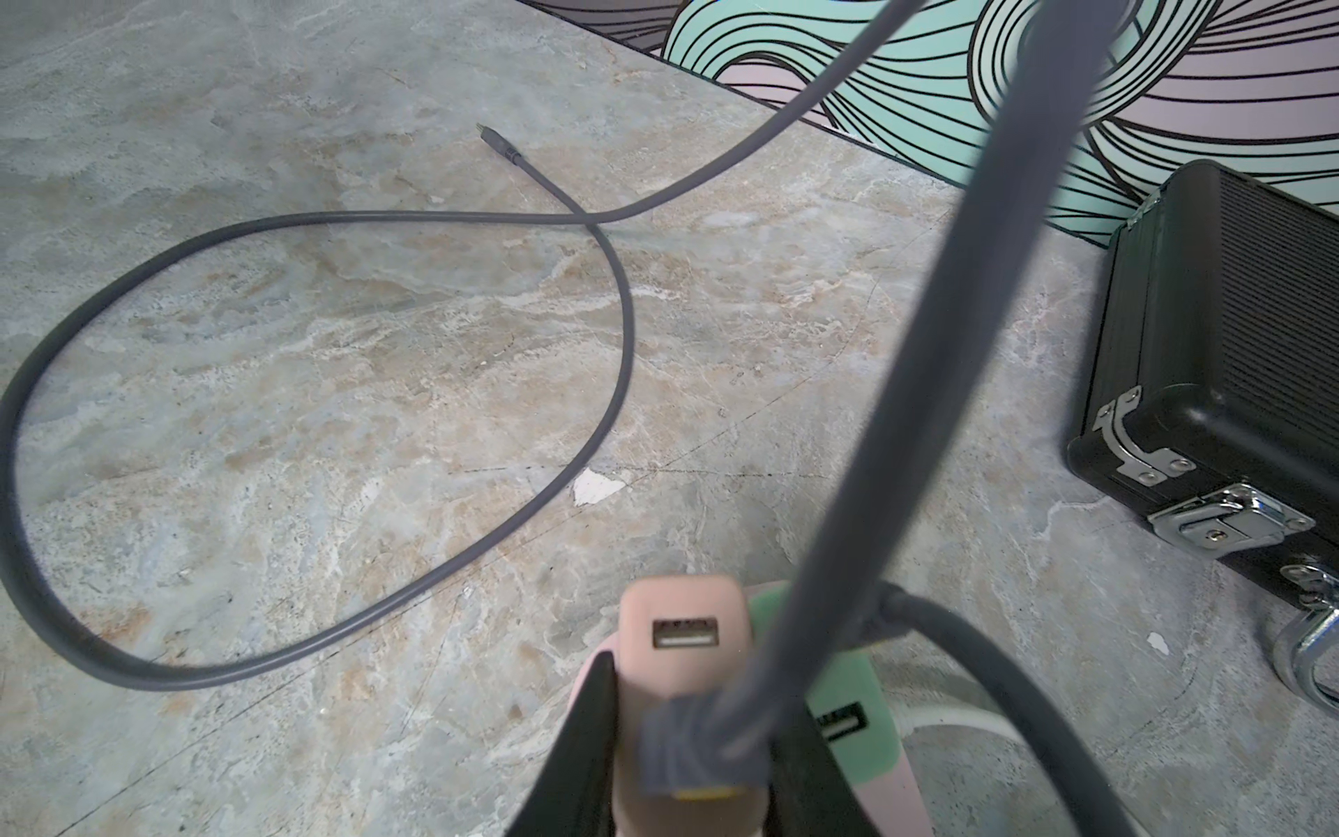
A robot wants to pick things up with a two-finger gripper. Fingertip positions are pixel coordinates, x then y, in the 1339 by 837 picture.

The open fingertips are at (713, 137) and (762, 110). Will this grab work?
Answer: No

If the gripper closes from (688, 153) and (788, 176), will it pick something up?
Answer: Yes

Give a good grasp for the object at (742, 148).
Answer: [[686, 153], [795, 170]]

